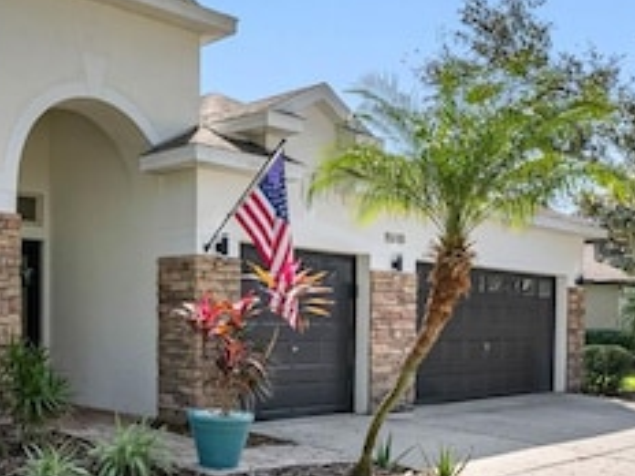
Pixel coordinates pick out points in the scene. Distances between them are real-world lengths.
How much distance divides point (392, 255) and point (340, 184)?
15.1ft

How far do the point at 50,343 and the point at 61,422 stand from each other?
266 centimetres

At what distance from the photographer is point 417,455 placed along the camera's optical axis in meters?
9.63

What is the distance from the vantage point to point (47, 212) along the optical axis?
1254 centimetres

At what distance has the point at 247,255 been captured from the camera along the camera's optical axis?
11.3 m

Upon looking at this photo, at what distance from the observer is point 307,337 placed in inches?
479

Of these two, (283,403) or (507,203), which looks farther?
(283,403)

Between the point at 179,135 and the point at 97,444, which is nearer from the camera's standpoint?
the point at 97,444

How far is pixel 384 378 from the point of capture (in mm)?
13220

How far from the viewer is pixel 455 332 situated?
15.1 metres

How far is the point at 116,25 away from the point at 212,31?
4.90ft

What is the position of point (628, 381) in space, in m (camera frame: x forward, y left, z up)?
(21.38, -7.55, -3.70)

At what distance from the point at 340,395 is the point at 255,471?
485 centimetres

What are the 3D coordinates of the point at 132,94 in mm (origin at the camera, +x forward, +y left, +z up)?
(10845, 2541, 1917)

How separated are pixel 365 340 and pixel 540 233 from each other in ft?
19.2

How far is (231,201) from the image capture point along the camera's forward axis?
1103 cm

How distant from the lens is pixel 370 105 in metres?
7.90

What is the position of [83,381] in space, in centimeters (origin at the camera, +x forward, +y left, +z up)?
(1181, 363, -221)

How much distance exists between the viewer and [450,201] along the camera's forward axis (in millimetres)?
7659

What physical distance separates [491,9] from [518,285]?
19.6 ft

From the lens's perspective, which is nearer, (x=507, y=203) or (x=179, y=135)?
(x=507, y=203)
